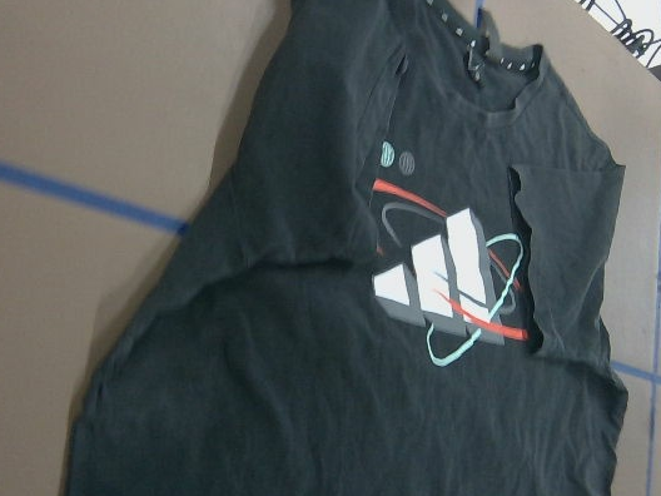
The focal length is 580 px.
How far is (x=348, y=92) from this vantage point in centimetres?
42.6

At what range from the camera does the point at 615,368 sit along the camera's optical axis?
0.66 metres

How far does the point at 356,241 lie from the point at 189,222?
11.8 centimetres

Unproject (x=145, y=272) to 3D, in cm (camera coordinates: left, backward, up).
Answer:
(10.6, -33.4, -1.4)

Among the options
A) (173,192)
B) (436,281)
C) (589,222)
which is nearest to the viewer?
(173,192)

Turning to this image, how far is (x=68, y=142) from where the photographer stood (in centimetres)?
31.6

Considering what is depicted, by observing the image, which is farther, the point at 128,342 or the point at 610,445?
the point at 610,445

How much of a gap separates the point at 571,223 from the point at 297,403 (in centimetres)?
37.9

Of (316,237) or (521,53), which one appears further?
(521,53)

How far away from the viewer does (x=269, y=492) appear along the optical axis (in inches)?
14.32

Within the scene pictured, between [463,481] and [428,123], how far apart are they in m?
0.30

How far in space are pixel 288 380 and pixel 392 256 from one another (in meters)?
0.13

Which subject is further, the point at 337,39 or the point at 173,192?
the point at 337,39

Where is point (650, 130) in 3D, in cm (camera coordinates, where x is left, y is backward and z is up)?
(-41.6, -76.7, 15.2)

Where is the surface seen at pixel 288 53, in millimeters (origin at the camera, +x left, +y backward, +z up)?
(28, -394, 130)

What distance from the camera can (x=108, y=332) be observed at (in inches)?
12.49

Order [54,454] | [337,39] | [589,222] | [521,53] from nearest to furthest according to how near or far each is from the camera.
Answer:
[54,454]
[337,39]
[521,53]
[589,222]

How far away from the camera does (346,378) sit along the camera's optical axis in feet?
1.34

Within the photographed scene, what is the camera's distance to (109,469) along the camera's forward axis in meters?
0.31

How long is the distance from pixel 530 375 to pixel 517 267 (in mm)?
102

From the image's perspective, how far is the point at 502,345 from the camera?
1.724 feet

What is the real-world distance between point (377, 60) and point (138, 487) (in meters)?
0.35

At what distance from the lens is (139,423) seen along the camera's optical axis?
0.32 meters
